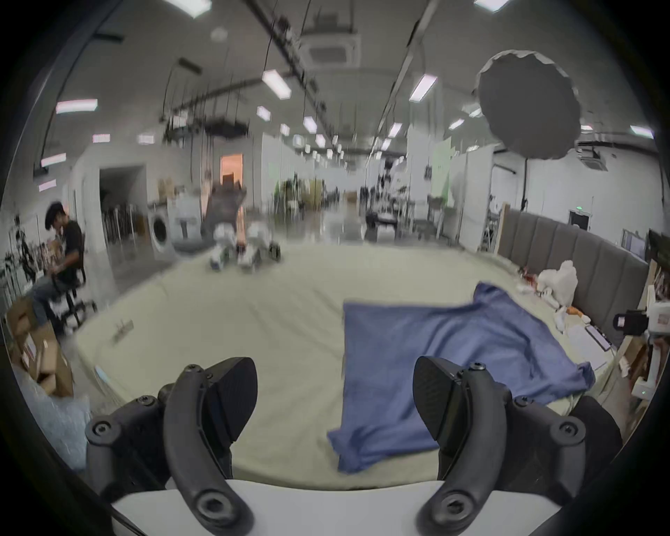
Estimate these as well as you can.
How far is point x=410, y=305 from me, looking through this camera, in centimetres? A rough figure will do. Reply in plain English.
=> The distance from the camera to point x=410, y=305 is 57 centimetres.
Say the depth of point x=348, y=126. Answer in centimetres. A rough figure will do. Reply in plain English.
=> Point x=348, y=126 sits 630 centimetres from the camera.
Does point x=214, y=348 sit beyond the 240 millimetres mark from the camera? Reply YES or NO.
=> YES
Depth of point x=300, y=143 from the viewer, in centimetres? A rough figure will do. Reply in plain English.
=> In this image, the depth of point x=300, y=143 is roughly 640 centimetres.
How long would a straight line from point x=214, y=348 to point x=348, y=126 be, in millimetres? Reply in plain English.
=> Point x=348, y=126 lies at a distance from point x=214, y=348 of about 8180 millimetres.
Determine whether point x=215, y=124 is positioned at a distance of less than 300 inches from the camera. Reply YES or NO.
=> YES
